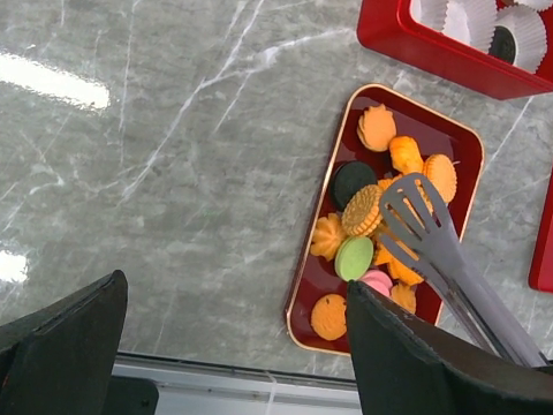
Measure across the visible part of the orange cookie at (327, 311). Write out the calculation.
Physical span ≈ 4.1 cm
Opposite edges: (327, 295), (328, 339)
Apparent span = √((328 - 327)² + (339 - 295)²) = 44 px
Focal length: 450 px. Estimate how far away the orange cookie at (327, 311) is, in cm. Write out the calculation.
Distance = focal length · physical span / apparent span = 450 · 4.1 / 44 = 41.9 cm
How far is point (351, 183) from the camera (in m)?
0.398
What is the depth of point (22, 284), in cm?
32.5
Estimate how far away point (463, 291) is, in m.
0.304
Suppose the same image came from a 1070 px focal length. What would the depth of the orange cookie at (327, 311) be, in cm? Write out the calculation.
Distance = focal length · physical span / apparent span = 1070 · 4.1 / 44 = 99.7 cm
